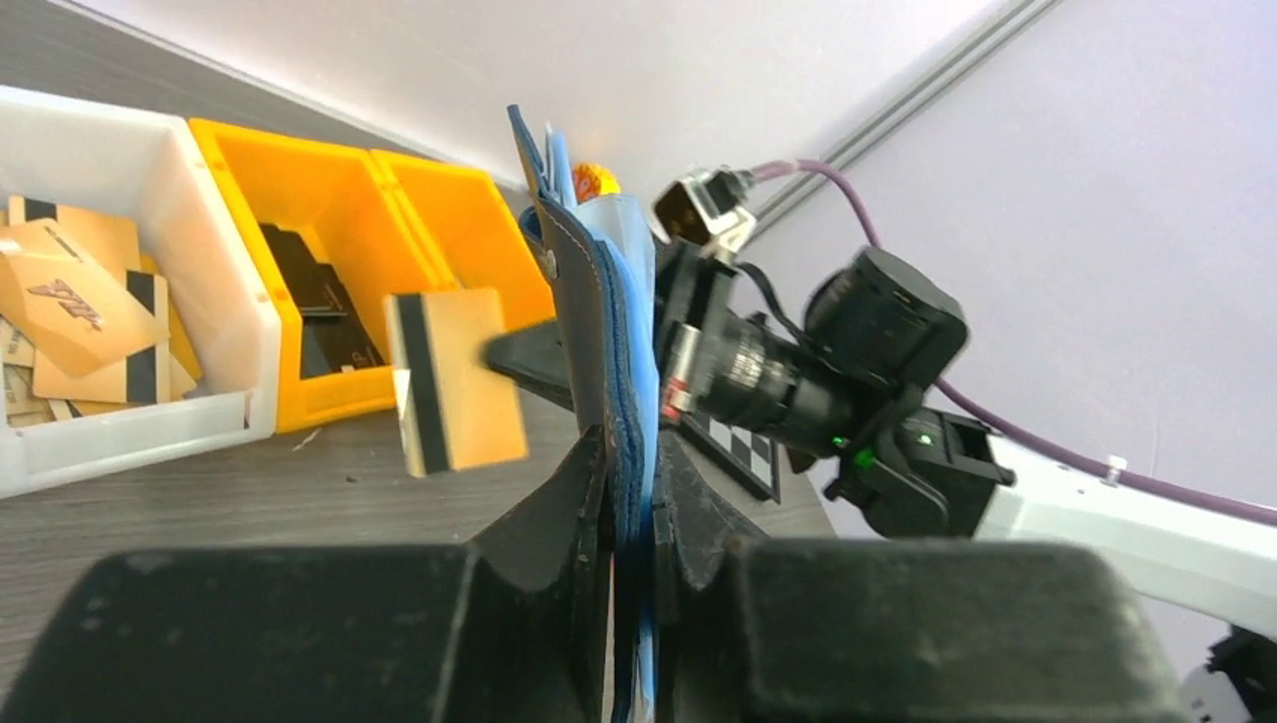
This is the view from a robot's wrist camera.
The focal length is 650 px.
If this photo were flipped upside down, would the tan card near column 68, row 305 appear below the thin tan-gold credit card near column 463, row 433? yes
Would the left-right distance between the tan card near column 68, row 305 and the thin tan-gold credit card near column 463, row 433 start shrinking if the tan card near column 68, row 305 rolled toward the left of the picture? no
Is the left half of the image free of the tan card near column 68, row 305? no
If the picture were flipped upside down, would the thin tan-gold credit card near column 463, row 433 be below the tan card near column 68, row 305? no
